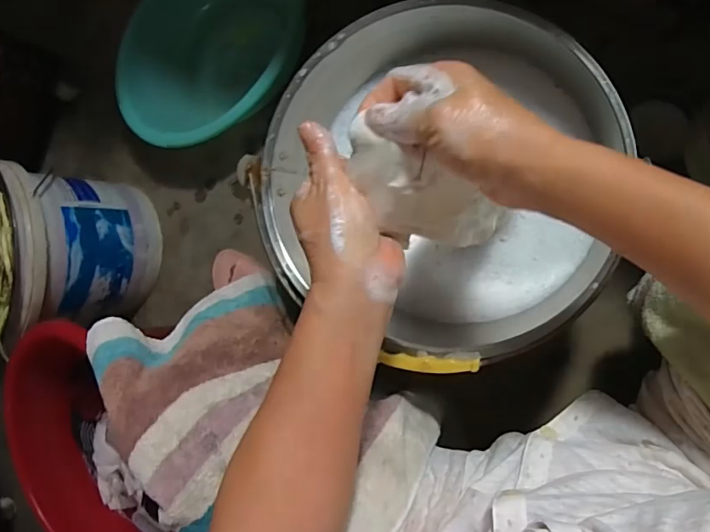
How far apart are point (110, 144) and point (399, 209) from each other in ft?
2.972

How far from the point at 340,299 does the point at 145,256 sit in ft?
2.227

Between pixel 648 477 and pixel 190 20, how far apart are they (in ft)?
3.127

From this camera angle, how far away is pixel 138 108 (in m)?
0.831

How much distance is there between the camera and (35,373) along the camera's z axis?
65.1 centimetres

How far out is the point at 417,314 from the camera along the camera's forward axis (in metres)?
0.532

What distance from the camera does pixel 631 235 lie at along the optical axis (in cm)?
23.7

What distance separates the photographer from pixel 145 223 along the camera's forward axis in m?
0.896

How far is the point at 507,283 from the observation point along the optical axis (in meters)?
0.498

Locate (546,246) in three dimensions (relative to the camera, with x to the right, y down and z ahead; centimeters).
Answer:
(18.3, -2.2, 48.2)

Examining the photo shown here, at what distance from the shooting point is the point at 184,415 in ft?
1.169

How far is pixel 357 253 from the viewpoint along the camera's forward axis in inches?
12.66

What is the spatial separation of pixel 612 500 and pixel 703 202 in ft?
0.604

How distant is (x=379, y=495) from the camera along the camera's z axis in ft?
1.254

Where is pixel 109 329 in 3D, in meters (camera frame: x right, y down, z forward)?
(-0.218, 0.048, 0.424)

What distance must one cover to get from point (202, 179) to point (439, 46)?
1.700 ft

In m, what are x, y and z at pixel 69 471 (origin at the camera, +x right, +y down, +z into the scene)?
(-0.452, 0.292, 0.675)
